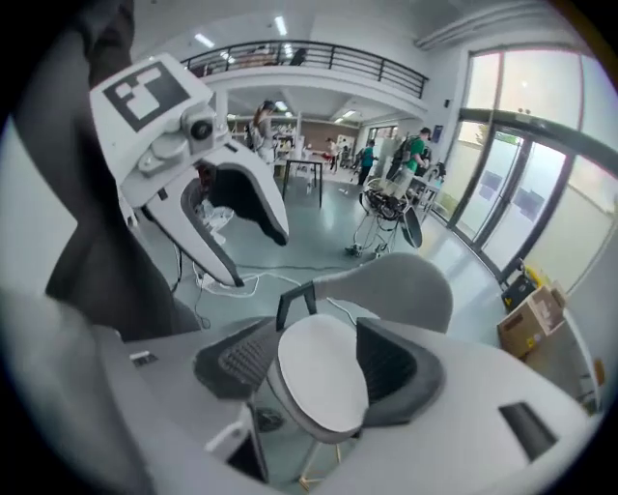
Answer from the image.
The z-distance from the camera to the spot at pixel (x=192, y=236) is 8.7 cm.
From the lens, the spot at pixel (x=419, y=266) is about 37.2 cm away.
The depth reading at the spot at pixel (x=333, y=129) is 500.2 cm.
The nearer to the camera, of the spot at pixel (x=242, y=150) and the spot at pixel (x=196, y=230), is the spot at pixel (x=196, y=230).
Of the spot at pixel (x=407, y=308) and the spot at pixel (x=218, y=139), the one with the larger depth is the spot at pixel (x=407, y=308).
